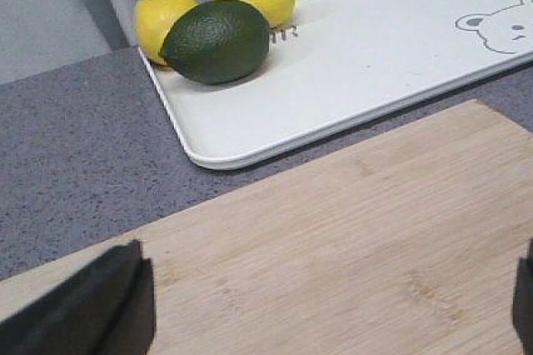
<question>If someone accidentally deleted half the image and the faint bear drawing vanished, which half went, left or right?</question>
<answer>Right</answer>
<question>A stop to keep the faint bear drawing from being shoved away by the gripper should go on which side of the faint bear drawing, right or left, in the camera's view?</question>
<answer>Right</answer>
